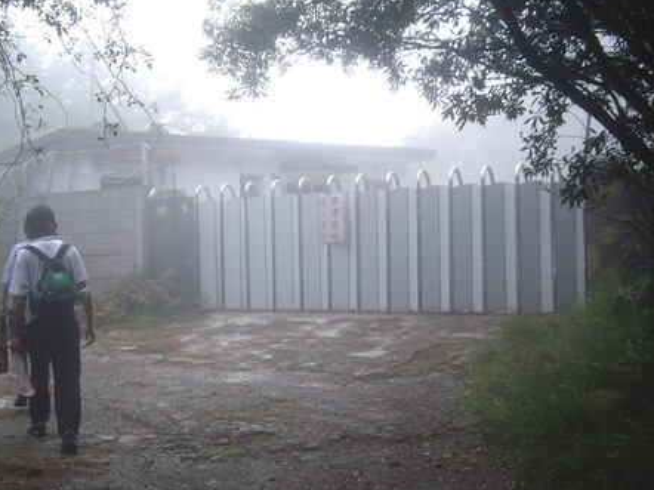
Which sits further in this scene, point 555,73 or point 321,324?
point 321,324

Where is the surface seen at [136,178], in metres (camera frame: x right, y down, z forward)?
(-4.47, -1.56, 17.09)

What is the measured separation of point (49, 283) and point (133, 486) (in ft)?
5.16

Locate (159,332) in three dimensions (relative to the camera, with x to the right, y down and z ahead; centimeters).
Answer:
(-252, 131, 1091)

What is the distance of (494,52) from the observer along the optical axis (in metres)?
4.95

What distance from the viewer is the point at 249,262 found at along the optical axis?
1261 cm

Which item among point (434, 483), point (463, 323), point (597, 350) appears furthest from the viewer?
point (463, 323)

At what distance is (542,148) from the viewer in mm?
5158

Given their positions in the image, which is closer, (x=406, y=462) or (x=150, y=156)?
(x=406, y=462)

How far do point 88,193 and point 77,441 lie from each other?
9.17 metres

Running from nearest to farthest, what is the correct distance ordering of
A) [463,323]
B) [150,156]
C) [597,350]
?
[597,350] → [463,323] → [150,156]

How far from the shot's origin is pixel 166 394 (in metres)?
6.71

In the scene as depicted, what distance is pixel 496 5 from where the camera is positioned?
12.2 ft

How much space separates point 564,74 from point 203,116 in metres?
31.2

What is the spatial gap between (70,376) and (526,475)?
9.97 feet

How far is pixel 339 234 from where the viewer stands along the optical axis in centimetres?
1100

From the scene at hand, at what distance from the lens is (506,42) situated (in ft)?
16.2

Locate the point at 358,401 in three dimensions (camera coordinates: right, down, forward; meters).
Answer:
(0.27, 1.32, 6.22)

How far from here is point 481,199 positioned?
9.42 metres

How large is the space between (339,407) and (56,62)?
30.3 meters

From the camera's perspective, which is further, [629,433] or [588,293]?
[588,293]

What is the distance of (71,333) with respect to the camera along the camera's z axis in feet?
16.6

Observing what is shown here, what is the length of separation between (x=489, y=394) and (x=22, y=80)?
3.96 metres
